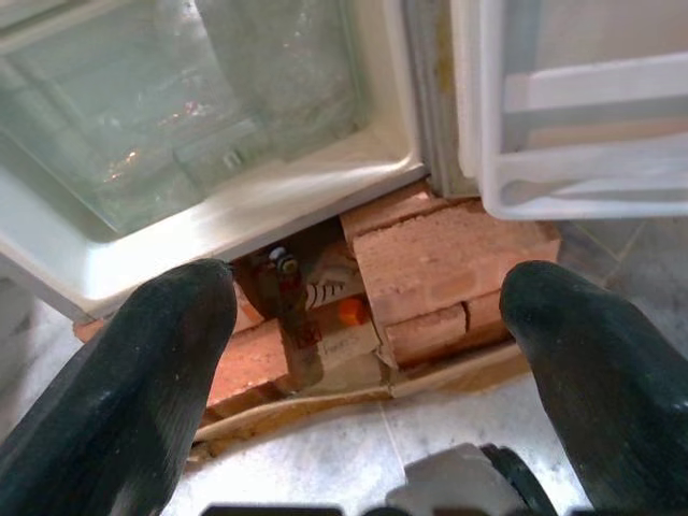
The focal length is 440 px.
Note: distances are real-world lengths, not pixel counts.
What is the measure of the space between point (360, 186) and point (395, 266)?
0.096 m

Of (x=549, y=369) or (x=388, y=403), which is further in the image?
(x=388, y=403)

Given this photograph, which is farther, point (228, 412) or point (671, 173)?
point (228, 412)

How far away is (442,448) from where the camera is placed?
1.688 ft

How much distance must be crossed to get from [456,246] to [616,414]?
1.277 feet

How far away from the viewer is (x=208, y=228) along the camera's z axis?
0.487 metres

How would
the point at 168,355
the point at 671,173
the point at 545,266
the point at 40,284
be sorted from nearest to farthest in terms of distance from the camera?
the point at 168,355 < the point at 545,266 < the point at 671,173 < the point at 40,284

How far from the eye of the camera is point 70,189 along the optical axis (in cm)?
45.9

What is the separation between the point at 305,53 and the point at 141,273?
0.946 feet

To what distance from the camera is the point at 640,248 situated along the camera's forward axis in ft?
1.981

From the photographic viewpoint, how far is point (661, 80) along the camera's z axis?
0.249 m

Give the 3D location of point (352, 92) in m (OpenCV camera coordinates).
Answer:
(0.005, -0.185, 0.493)

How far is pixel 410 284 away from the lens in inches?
17.26

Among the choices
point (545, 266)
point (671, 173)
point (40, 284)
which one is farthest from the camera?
point (40, 284)

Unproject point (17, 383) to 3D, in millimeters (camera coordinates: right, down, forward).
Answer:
(-545, 208, 721)

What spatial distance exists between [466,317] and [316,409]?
222 mm

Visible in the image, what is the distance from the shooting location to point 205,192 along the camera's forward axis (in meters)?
0.518

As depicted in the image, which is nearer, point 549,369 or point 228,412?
point 549,369

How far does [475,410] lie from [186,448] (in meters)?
0.510

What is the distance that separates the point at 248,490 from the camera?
535mm

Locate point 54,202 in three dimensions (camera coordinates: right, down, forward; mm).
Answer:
(-308, -57, 457)

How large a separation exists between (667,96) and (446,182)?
0.210 meters

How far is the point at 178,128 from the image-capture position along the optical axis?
45.8cm
